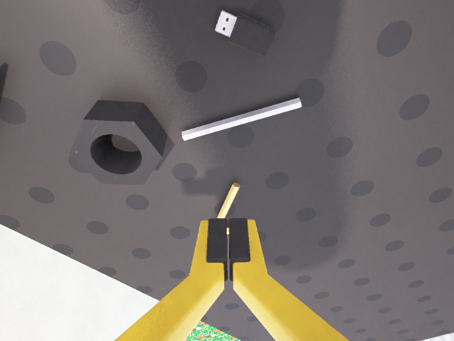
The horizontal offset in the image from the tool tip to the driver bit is 0.8 cm to the right.
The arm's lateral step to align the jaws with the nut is 6.3 cm to the left.
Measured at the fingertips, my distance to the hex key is 8.4 cm.
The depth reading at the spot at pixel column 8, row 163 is 15.7 cm.
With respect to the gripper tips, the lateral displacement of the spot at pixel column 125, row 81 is 4.9 cm to the left.
